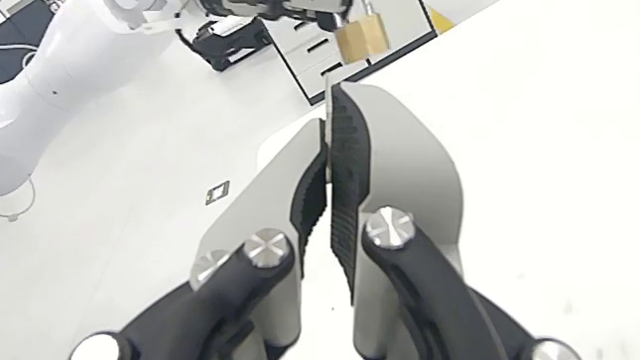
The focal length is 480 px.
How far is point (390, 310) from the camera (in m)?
0.087
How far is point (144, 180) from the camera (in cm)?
270.7
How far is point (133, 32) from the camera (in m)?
0.510
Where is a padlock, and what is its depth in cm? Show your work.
Position in the image: (361, 41)
Edge pixels: (339, 46), (385, 31)
Span in the image = sqrt((385 - 339)**2 + (46 - 31)**2) = 48 px
Actual span ~ 4.0 cm
Depth = focal length * actual span / span in the image = 480 * 4.0 / 48 = 40.0 cm
